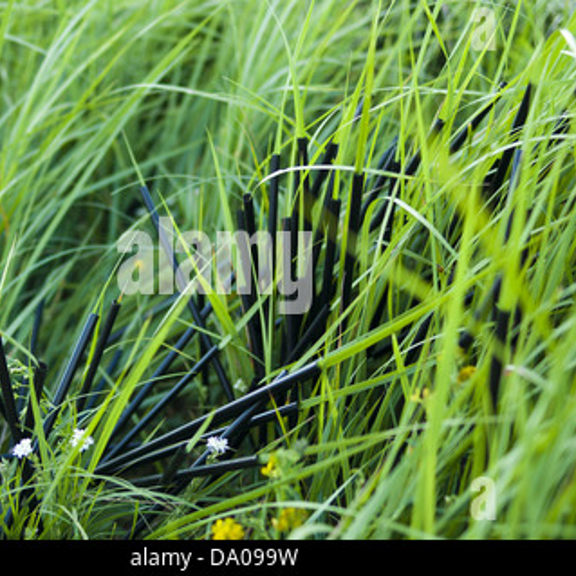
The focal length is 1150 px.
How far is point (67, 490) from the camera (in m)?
1.00
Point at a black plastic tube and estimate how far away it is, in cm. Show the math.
Position in the image: (217, 416)
Edges: (98, 472), (320, 367)
Size in pixels = √((320 - 98)² + (472 - 367)²) = 246 px
Physical size ≈ 21.0 cm
Depth = focal length × physical size / size in pixels = 1150 × 21.0 / 246 = 98.2 cm
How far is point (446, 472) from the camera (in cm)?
92.7
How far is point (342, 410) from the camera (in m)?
0.99
